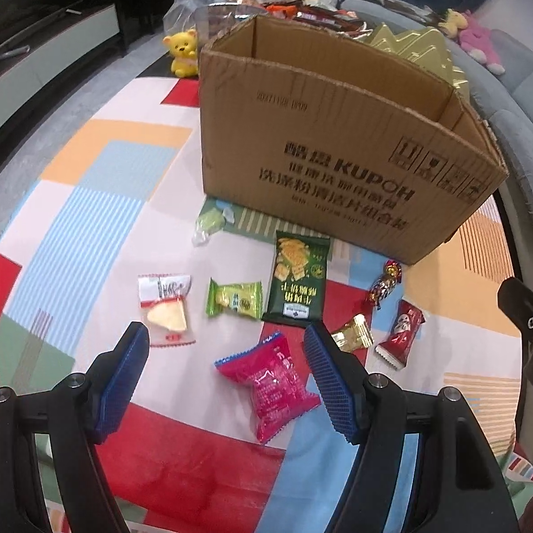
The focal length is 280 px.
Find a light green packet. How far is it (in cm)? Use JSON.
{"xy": [234, 300], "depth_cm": 21.5}
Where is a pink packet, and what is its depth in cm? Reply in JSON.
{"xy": [270, 383], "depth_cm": 17.1}
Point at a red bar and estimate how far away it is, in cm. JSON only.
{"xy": [402, 329], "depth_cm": 19.7}
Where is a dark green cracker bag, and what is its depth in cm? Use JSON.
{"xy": [299, 280], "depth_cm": 22.6}
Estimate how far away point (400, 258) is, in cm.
23.7
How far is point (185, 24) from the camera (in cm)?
37.8
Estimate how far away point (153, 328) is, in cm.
21.0
